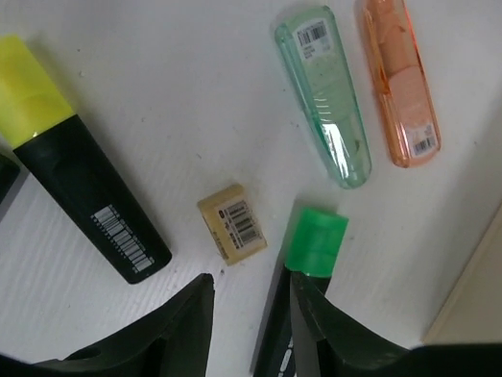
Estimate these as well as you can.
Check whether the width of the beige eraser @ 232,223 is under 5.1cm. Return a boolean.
true

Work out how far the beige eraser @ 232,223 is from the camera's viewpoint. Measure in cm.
17.5cm

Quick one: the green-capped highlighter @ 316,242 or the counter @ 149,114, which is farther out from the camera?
the green-capped highlighter

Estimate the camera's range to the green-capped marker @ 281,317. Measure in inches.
7.8in

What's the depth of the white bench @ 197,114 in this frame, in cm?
16.8cm

